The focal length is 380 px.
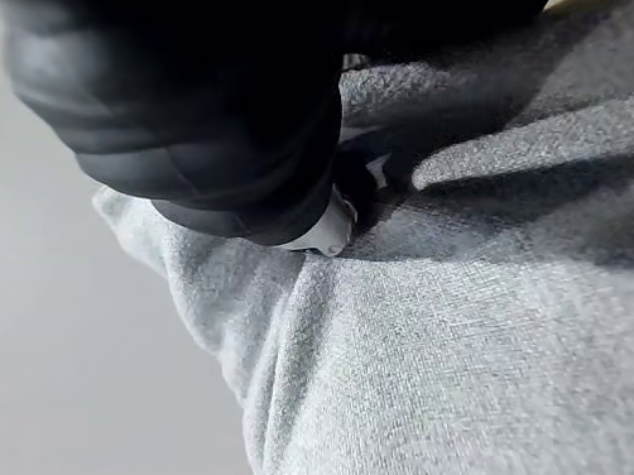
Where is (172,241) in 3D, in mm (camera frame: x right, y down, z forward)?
(-45, 1, 120)

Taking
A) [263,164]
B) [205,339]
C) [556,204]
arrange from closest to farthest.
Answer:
[263,164] < [556,204] < [205,339]

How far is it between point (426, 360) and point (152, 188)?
0.221 ft

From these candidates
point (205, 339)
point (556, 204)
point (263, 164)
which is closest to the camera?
point (263, 164)

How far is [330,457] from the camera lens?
93 millimetres

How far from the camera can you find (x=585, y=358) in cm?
8.2

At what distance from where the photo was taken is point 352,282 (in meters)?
0.104

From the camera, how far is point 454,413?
83 mm

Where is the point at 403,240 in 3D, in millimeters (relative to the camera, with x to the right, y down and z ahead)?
(22, 1, 95)

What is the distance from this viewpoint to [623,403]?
0.245 feet

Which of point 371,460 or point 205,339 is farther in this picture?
point 205,339

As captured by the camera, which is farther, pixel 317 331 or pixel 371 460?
pixel 317 331

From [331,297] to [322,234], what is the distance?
0.070 feet

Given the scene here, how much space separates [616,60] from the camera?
0.089m

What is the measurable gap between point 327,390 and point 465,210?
0.189ft

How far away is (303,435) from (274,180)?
0.241ft

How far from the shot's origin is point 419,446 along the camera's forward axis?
0.082 meters

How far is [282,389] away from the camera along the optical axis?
0.112 meters

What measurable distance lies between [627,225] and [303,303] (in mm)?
82

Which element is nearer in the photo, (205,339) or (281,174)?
(281,174)

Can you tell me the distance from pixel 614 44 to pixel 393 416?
100 mm

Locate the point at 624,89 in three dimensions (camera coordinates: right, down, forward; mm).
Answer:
(72, -35, 88)

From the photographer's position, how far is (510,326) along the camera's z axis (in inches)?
3.34
